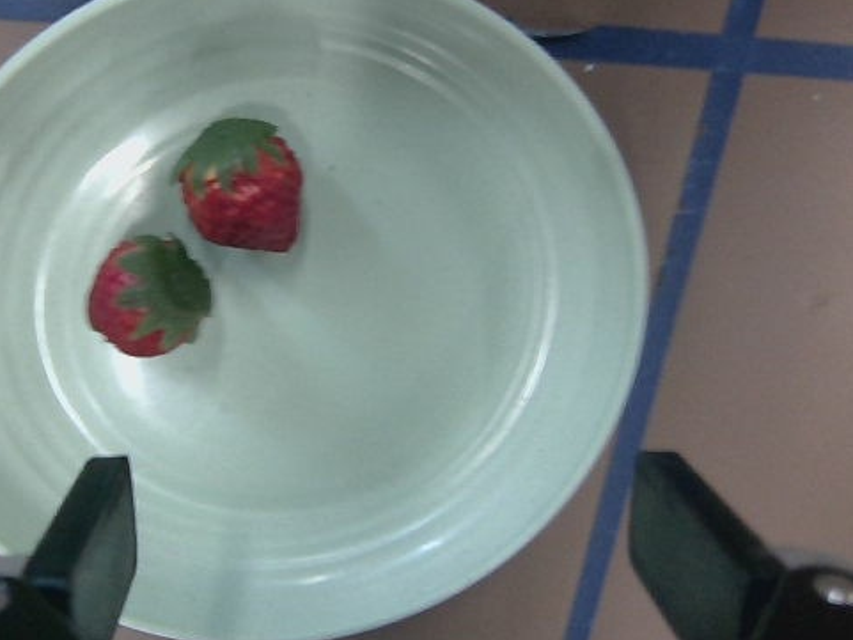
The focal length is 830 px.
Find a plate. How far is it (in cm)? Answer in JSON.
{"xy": [399, 389], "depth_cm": 24.5}
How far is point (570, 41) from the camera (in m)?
0.220
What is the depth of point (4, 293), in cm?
21.9
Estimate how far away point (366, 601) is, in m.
0.256
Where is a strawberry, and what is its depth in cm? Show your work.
Position in the image: (238, 176)
Edge pixels: (173, 178), (301, 188)
Size in pixels = √((301 − 173)² + (188 − 178)²) = 128 px
Physical size ≈ 3.2 cm
Distance from the camera = focal length × physical size ÷ size in pixels = 830 × 3.2 ÷ 128 = 20.8 cm
